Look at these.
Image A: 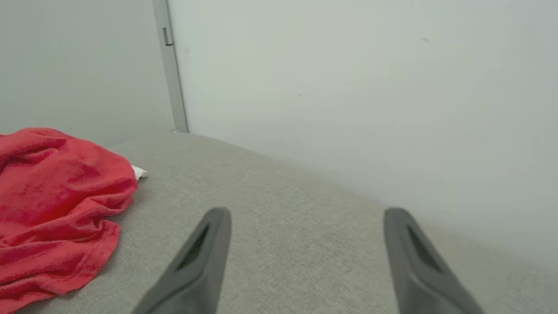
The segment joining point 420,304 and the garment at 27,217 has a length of 36 cm.
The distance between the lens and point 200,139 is 64 cm.
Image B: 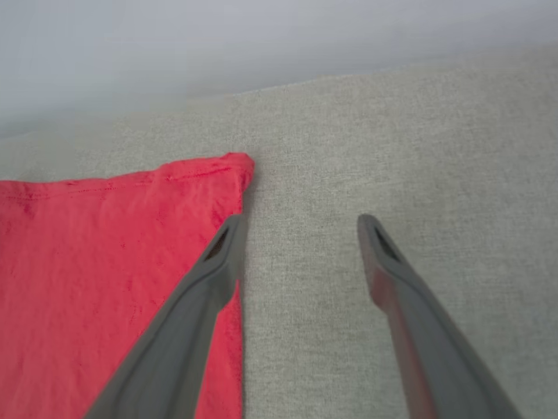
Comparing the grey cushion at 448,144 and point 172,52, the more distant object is point 172,52.
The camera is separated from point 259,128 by 26 cm.
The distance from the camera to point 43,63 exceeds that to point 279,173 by 15 cm.
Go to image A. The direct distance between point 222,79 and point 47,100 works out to 31 cm.
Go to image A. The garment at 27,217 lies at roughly 33 cm from the camera.
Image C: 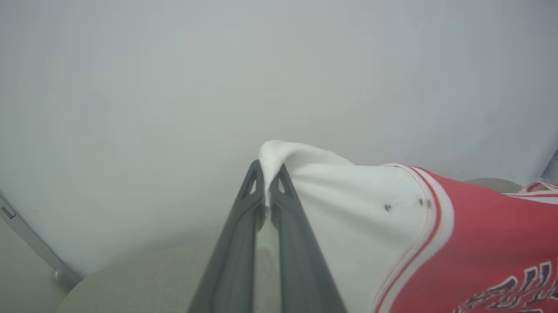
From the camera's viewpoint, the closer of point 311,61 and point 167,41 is point 167,41.
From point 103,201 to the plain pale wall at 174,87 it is 35 cm.
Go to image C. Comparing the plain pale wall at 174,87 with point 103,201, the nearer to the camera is the plain pale wall at 174,87.
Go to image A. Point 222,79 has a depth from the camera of 79 cm.
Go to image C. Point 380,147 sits 59 cm from the camera.
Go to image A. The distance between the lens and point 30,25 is 66 cm.
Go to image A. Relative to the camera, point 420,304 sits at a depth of 8 cm.
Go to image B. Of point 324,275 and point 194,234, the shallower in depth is point 324,275.
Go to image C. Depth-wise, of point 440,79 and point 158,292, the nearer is point 158,292.
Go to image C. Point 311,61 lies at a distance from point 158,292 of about 54 cm.
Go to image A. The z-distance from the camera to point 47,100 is 71 cm.
